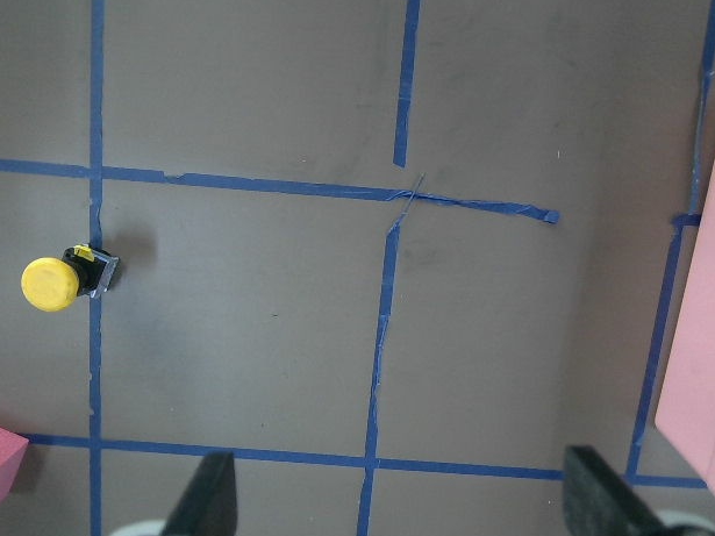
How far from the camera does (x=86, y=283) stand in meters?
0.412

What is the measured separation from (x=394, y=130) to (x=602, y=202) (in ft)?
0.592

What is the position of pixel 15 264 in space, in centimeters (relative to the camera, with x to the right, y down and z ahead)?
(-28.4, -0.3, 44.5)

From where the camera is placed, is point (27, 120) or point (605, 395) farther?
point (605, 395)

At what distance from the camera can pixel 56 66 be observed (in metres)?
0.418

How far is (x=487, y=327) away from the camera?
0.460 m

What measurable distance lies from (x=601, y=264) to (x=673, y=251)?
6.1 cm

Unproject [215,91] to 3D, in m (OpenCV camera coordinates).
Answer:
(-0.111, -0.139, 0.423)

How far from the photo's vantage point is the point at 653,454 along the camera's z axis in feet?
1.583

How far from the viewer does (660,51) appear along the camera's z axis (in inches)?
16.62

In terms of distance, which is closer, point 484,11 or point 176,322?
point 484,11

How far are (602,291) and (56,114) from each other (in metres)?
0.468

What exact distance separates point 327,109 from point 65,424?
0.353 meters

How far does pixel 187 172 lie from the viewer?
0.434 metres

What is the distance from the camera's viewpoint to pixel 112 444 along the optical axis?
47.3 centimetres

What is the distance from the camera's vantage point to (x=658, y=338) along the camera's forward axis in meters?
0.464

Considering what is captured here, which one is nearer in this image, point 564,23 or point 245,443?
point 564,23

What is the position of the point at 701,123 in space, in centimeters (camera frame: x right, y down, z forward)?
(27.6, -11.6, 43.2)

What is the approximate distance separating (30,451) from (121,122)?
0.300 m

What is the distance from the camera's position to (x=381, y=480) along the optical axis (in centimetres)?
48.2

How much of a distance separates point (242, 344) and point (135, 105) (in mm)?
211
